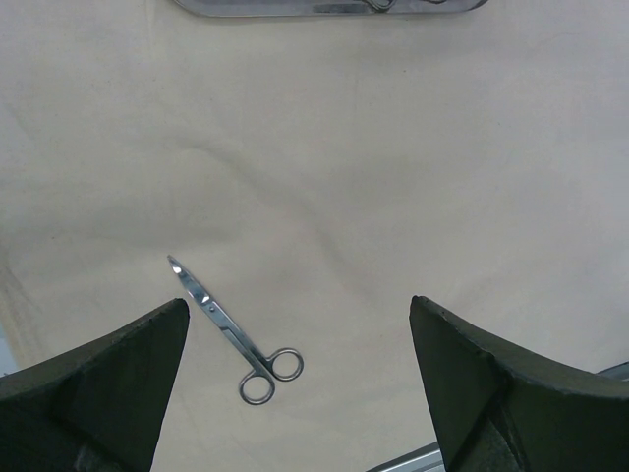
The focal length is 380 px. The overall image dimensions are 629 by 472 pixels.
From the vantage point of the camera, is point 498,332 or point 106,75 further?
point 498,332

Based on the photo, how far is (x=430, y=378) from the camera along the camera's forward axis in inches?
4.82

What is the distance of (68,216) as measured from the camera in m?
0.241

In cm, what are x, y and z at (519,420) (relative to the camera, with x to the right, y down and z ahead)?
(3.7, 3.4, 7.1)

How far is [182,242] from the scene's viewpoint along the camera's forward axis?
26.2 cm

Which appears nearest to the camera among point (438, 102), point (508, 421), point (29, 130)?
point (508, 421)

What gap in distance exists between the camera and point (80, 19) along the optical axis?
0.224m

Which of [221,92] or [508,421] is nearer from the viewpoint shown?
[508,421]

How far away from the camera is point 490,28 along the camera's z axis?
0.297m

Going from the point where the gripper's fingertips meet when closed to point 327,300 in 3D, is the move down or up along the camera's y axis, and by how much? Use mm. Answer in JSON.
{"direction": "down", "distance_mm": 23}

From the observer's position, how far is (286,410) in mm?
307

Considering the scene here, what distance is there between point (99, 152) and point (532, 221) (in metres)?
0.347

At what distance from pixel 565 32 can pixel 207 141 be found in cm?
30.6

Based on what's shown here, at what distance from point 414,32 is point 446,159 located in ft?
0.321

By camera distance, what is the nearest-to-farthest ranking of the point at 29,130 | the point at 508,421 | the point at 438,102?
the point at 508,421, the point at 29,130, the point at 438,102

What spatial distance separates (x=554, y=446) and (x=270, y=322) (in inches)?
9.58

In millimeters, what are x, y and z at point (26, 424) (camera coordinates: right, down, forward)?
(-50, 31, 64)

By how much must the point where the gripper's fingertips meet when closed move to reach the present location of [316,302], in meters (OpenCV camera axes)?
(0.005, 0.025, 0.150)

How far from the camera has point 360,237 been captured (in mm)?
298

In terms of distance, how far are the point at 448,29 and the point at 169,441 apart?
14.79 inches

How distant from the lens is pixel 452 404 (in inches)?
4.10

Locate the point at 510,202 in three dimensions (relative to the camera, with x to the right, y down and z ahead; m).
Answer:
(0.165, -0.032, 0.331)

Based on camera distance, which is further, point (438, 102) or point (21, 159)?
point (438, 102)

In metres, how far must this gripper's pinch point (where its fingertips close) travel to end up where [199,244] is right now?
0.142

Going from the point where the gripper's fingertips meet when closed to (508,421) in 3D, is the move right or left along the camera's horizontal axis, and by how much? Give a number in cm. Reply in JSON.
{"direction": "right", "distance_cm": 4.5}

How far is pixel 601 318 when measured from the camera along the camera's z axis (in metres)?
0.388

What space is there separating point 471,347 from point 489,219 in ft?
0.866
